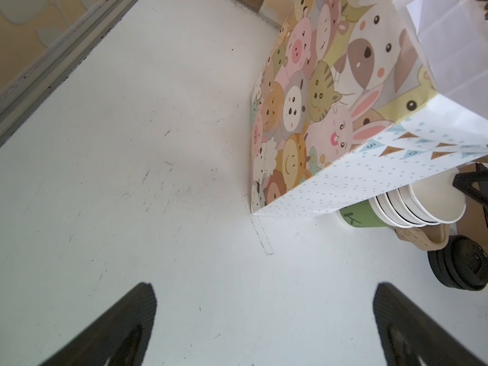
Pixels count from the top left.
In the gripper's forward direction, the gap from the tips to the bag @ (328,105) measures 126 mm.
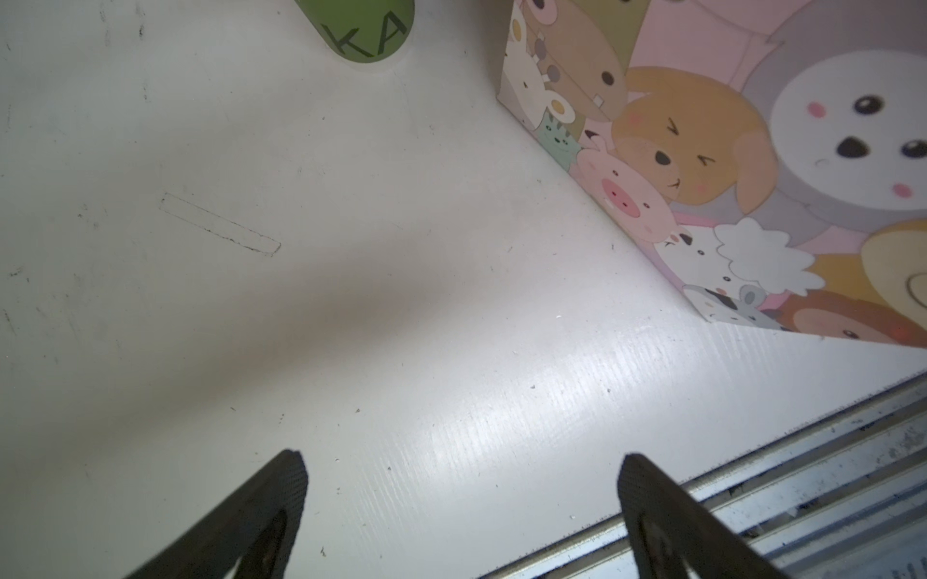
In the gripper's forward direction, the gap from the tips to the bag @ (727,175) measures 70 mm.
